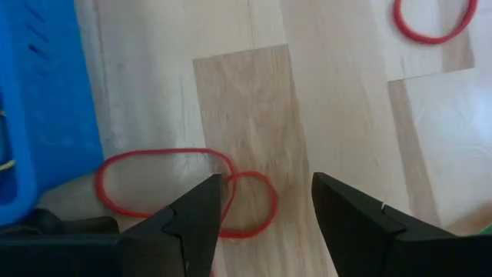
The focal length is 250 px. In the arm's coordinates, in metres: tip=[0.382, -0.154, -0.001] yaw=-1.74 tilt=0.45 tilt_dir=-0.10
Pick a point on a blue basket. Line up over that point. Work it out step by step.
Blue basket: at (55, 150)
Going straight down, the gripper lands at: (269, 183)
Error right in the image ≈ -0.071 m
Error up in the image ≈ 0.012 m
Image right, in the arm's axes = (cos(yaw), sin(yaw)) = (cos(-1.74), sin(-1.74)) = (-0.168, -0.986)
Image up, in the arm's axes = (-sin(yaw), cos(yaw)) = (0.986, -0.168)
Move = error right × image right + error up × image up = -0.071 × (-0.168, -0.986) + 0.012 × (0.986, -0.168) = (0.024, 0.068) m
Goal = tip + move = (0.382, -0.154) + (0.024, 0.068) = (0.406, -0.086) m
Distance to move = √(0.024² + 0.068²) = 0.072 m
Lined up before the move (within 0.02 m)? 0.072 ≥ 0.02, so no
